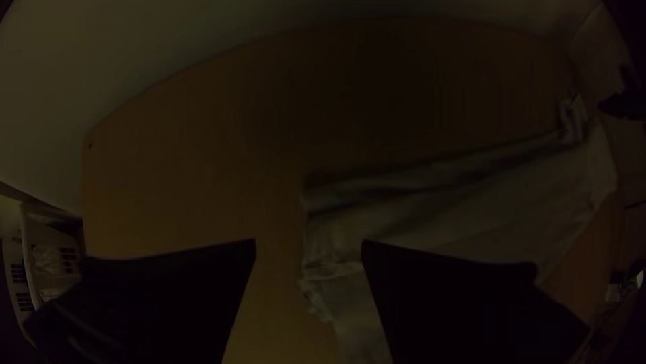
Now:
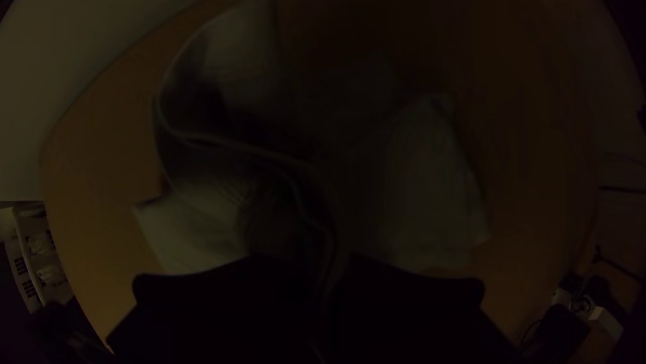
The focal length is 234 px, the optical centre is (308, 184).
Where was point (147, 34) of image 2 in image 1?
[324, 21]
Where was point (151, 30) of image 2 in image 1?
[330, 20]
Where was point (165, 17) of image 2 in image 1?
[340, 14]
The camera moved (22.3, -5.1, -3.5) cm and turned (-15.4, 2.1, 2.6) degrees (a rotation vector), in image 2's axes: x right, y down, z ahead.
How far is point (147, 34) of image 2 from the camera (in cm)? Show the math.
In image 1: (324, 21)
Lens distortion: too large to triangulate
Depth by eye ≈ 20.9 cm
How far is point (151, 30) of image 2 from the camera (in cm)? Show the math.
In image 1: (330, 20)
Lens distortion: too large to triangulate
Depth by eye ≈ 21.0 cm
